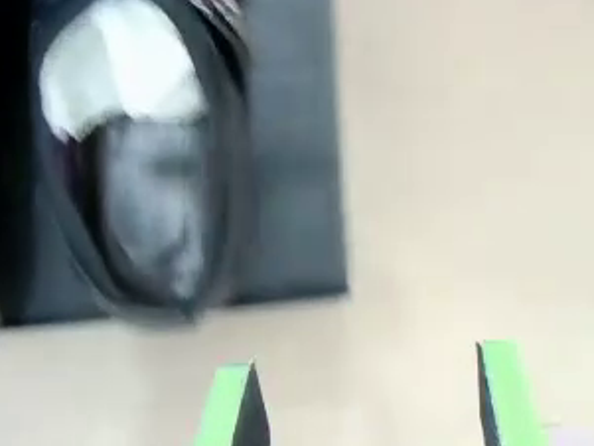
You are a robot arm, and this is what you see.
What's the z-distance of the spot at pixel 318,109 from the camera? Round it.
13 in
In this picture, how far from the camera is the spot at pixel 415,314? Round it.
16 in
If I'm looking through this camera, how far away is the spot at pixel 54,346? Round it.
15 in
